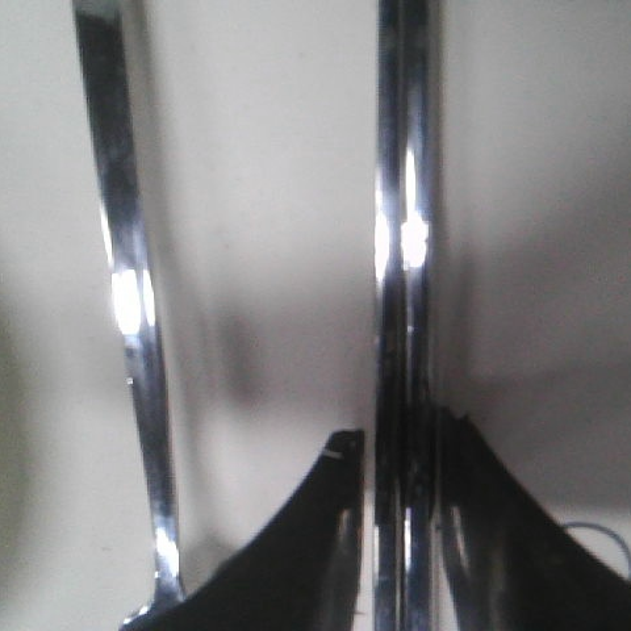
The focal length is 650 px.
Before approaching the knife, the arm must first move 0.001 m to the left and 0.048 m up.
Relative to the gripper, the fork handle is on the left.
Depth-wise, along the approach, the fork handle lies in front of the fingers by 0.015 m.
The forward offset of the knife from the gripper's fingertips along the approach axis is 0.013 m.
